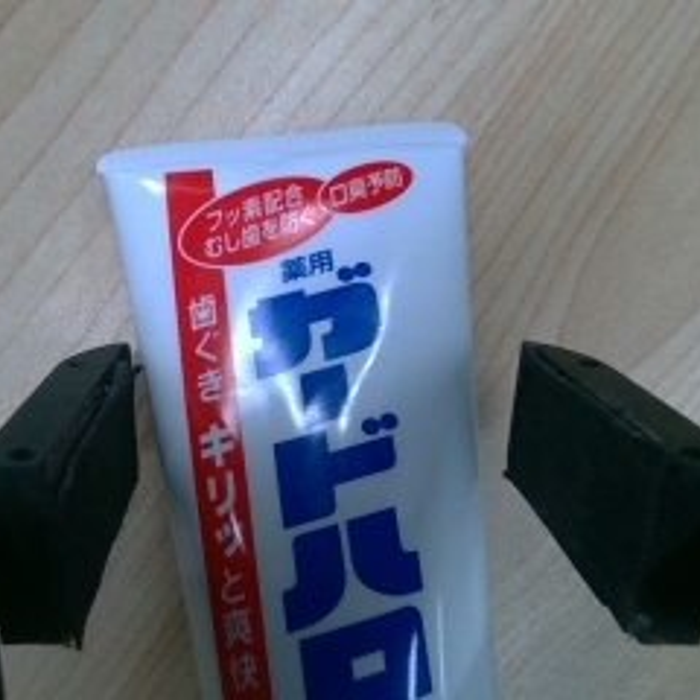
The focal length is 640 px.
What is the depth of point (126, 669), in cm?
11.4
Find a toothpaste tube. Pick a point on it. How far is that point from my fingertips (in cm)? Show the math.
Where the fingertips would meet: pixel (310, 392), depth ≈ 11.4 cm
Toothpaste tube: pixel (293, 234), depth ≈ 9.8 cm
Forward = object depth - fingertip depth = 9.8 - 11.4 = -1.6 cm
Right of the fingertips ≈ -0.4 cm
Down from the fingertips ≈ -2.5 cm
Total distance = √(forward² + right² + down²) = √((-1.6)² + (-0.4)² + (-2.5)²) = 3.0 cm
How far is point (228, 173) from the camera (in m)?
0.100
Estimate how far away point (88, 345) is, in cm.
11.2
